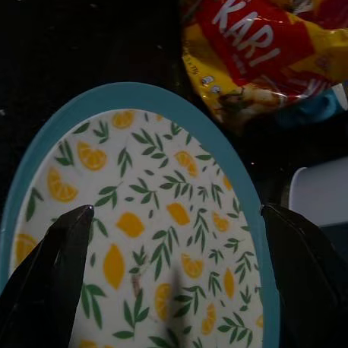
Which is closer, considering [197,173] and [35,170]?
[35,170]

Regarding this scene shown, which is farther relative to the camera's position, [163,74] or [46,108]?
[163,74]

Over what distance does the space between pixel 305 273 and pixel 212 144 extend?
170 millimetres

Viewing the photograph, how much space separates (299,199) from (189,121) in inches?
7.01

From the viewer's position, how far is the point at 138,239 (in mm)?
168

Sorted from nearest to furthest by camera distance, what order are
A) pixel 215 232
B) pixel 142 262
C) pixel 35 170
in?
pixel 35 170 < pixel 142 262 < pixel 215 232

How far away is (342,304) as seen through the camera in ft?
0.219

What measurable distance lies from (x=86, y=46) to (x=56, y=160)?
0.091 metres

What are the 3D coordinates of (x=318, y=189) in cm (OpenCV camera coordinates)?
(15.2, 1.5, 33.4)

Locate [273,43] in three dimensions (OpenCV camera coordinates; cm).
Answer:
(7.5, -10.0, 23.6)

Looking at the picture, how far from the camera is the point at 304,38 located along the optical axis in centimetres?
22.7

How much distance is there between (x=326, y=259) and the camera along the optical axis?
0.078m

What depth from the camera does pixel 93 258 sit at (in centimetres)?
14.2

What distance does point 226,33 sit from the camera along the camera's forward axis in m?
0.247

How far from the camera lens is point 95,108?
0.160 metres

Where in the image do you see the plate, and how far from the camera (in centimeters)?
[138, 241], 16.8 centimeters

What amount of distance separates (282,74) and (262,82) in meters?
0.017

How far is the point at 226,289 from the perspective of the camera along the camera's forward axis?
0.217 metres
